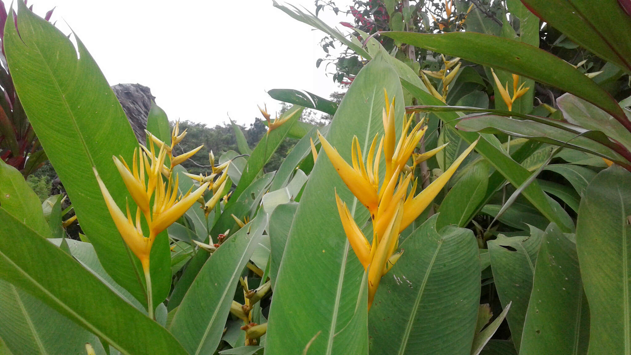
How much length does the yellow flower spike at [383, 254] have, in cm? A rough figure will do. approximately 11cm
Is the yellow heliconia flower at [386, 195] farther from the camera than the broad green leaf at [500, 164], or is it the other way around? the broad green leaf
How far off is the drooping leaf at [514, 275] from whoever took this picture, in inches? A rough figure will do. approximately 25in
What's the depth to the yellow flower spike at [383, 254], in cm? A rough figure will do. approximately 39cm
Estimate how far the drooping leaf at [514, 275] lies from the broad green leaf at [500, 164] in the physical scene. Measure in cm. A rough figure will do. approximately 18cm
